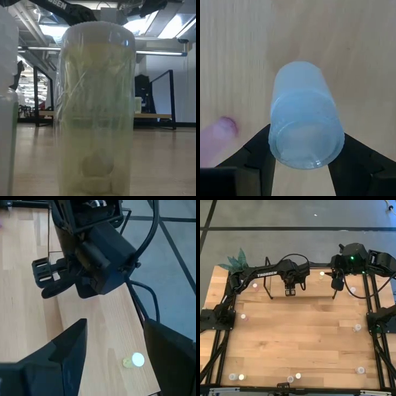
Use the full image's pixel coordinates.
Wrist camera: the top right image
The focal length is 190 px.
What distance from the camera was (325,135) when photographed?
0.245 feet

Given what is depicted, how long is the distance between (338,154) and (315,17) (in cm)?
9.2

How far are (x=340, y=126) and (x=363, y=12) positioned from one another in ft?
0.270

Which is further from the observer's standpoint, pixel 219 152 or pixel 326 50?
pixel 219 152

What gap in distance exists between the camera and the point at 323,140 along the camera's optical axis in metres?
0.075

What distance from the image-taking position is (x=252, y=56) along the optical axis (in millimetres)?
147

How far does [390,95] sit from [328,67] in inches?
1.86

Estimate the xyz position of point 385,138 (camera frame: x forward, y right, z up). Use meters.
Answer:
(0.194, 0.087, -0.040)

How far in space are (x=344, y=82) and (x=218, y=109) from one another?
0.114 m

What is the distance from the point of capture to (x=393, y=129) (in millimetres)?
189

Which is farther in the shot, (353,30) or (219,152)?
(219,152)

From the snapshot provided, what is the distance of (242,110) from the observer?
0.549ft

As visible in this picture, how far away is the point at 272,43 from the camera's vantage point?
0.461 ft

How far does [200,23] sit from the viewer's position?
14.7 centimetres

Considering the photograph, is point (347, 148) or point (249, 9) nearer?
point (347, 148)

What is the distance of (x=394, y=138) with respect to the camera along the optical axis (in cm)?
19.2

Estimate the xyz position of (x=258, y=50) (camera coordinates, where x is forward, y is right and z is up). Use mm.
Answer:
(145, -30, 37)
